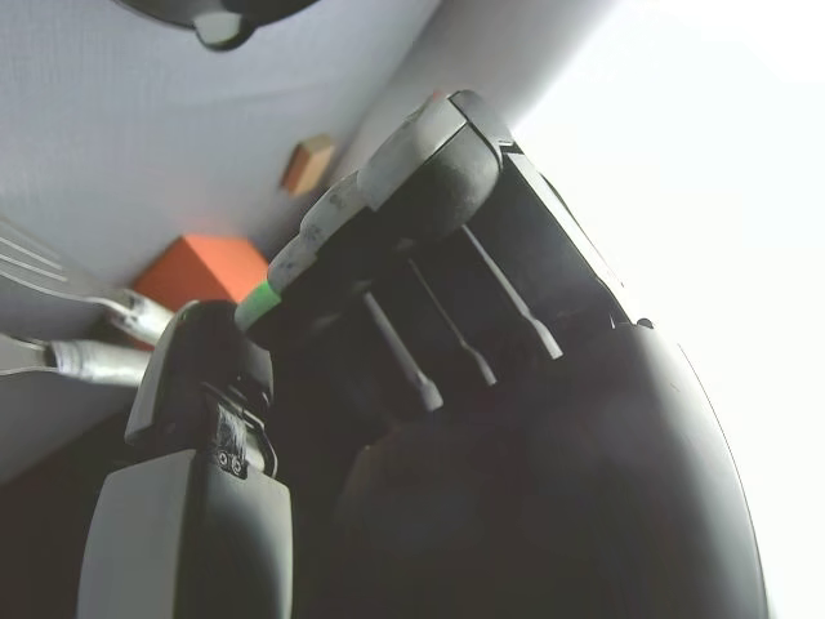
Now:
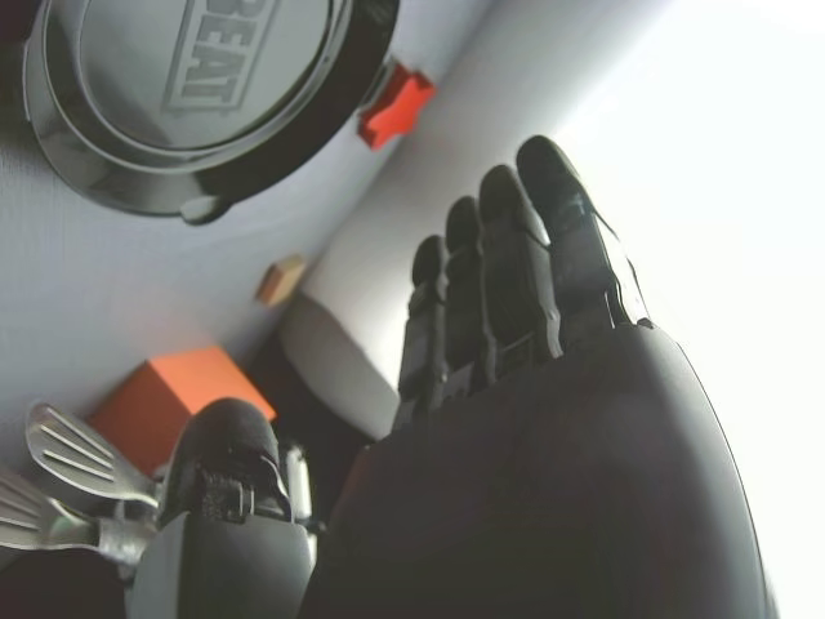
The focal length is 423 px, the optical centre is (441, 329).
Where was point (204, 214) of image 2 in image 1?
[227, 39]
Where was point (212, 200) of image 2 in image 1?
[236, 19]
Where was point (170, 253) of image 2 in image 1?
[189, 104]
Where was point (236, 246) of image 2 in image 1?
[261, 109]
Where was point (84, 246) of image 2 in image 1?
[91, 75]
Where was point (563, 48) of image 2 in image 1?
out of view
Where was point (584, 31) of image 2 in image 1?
out of view
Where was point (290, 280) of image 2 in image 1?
[317, 167]
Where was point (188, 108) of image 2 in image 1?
out of view
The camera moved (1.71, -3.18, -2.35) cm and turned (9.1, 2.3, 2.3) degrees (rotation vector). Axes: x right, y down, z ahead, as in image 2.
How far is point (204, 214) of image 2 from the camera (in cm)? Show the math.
Same point in image 1: (227, 39)
Lens distortion: small
Without the rotation = (227, 39) rotated by (-9.1, -2.3, -2.3) degrees = (216, 132)
Disparity in y = 132 - 214 = -82 px
Pixels from centre = 132 - 329 = -197 px
Depth = (focal length · move down - pixels from centre · move ahead) / disparity = (423 · (-3.18) - (-197) · (-2.35)) / (-82) = (-1345.14 - 462.95) / (-82) = -1808.09 / (-82) = 22.0 cm
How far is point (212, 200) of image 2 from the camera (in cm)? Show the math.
Same point in image 1: (236, 19)
Lens distortion: small
Without the rotation = (236, 19) rotated by (-9.1, -2.3, -2.3) degrees = (225, 115)
Disparity in y = 115 - 200 = -85 px
Pixels from centre = 115 - 329 = -214 px
Depth = (focal length · move down - pixels from centre · move ahead) / disparity = (423 · (-3.18) - (-214) · (-2.35)) / (-85) = (-1345.14 - 502.9) / (-85) = -1848.04 / (-85) = 21.7 cm
